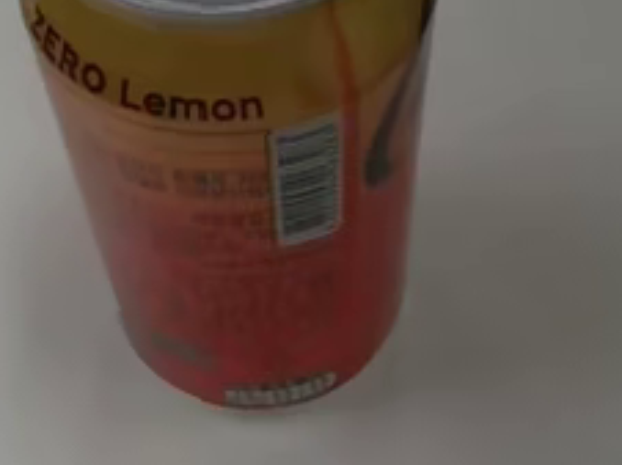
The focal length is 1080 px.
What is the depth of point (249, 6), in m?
0.14
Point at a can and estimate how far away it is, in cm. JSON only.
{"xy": [229, 39], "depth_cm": 14.5}
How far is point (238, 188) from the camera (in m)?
0.16
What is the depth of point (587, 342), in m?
0.25
